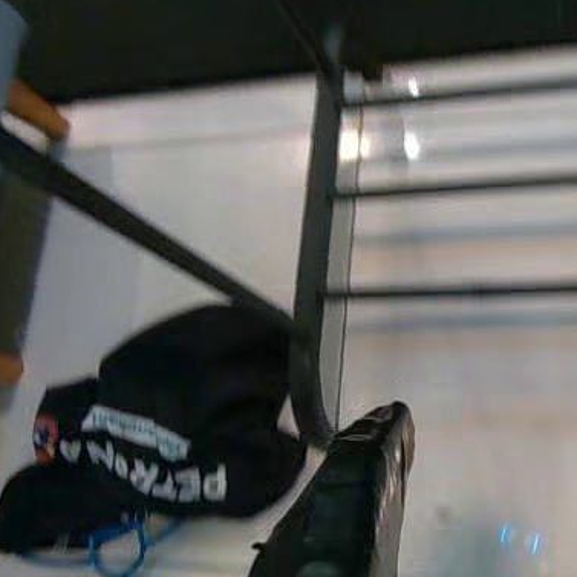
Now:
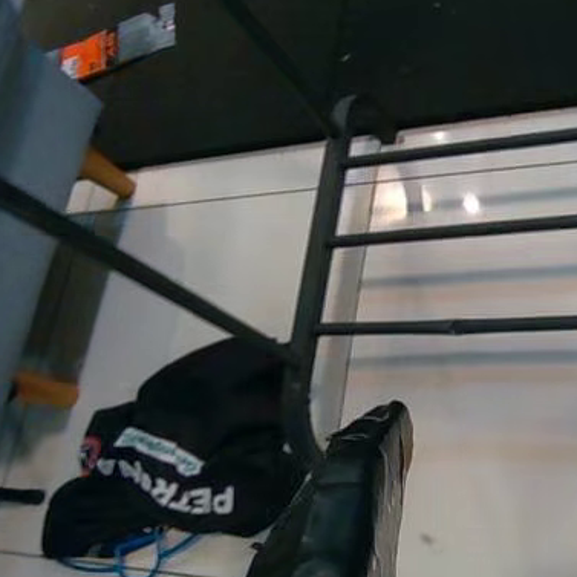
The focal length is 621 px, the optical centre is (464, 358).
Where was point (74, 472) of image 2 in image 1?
[28, 458]
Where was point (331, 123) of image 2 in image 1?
[323, 55]
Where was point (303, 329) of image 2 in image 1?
[309, 295]
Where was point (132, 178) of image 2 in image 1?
[64, 115]
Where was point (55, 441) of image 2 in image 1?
[0, 423]
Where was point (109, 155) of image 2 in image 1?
[35, 86]
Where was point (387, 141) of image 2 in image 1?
[371, 76]
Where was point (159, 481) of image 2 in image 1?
[137, 464]
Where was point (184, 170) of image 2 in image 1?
[128, 108]
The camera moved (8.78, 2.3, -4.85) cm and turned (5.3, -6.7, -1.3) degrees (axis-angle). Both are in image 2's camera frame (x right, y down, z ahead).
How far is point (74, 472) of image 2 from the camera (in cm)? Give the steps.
Same point in image 1: (28, 458)
Lens distortion: small
Without the rotation = (28, 458) rotated by (-5.3, 6.7, 1.3) degrees = (120, 500)
Disparity in x = 120 - 74 = 46 px
Pixels from centre = 120 - 464 = -344 px
Depth = (focal length · move right - pixels from centre · move ahead) / disparity = (621 · 8.78 - (-344) · (-4.85)) / 46 = (5452.38 - 1668.4) / 46 = 3783.98 / 46 = 82.3 cm
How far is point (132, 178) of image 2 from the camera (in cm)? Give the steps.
Same point in image 1: (64, 115)
Lens distortion: small
Without the rotation = (64, 115) rotated by (-5.3, 6.7, 1.3) degrees = (174, 185)
Disparity in x = 174 - 132 = 42 px
Pixels from centre = 174 - 464 = -290 px
Depth = (focal length · move right - pixels from centre · move ahead) / disparity = (621 · 8.78 - (-290) · (-4.85)) / 42 = (5452.38 - 1406.5) / 42 = 4045.88 / 42 = 96.3 cm
